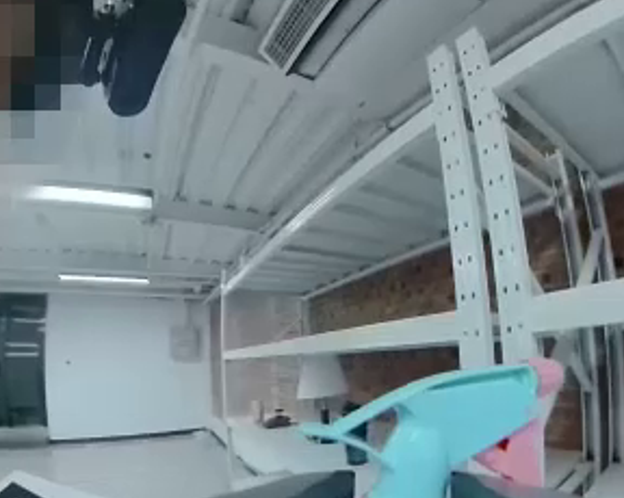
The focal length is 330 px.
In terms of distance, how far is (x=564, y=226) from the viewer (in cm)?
84.0

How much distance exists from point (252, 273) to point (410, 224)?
0.987m

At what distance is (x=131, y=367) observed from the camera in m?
5.637

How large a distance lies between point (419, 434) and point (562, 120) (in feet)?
2.643

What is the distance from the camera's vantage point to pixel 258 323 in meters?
2.491

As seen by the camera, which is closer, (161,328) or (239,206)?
(239,206)

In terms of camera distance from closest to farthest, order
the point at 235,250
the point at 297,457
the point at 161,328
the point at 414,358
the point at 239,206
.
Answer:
the point at 297,457
the point at 414,358
the point at 239,206
the point at 235,250
the point at 161,328

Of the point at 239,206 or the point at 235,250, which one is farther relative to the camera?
the point at 235,250

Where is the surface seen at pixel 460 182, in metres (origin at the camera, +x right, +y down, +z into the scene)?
(0.253, -0.124, 0.538)

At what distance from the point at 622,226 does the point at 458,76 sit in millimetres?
697

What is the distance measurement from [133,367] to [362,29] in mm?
6354

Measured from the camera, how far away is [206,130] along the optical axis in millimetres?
2360

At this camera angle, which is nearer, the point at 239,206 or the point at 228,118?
the point at 228,118

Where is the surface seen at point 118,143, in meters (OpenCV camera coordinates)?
(-1.457, -0.806, 2.418)

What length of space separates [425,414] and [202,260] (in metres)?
5.438

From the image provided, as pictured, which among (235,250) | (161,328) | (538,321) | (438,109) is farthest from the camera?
(161,328)

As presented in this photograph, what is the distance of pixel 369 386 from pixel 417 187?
4.182 ft

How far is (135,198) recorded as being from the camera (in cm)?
238.2

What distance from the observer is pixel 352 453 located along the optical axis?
90.8 cm

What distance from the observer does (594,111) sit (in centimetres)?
54.0

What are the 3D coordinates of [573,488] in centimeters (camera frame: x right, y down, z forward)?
(61.1, 57.2, 48.7)

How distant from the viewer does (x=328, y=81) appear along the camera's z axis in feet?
4.951

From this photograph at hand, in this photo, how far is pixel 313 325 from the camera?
2.505 m
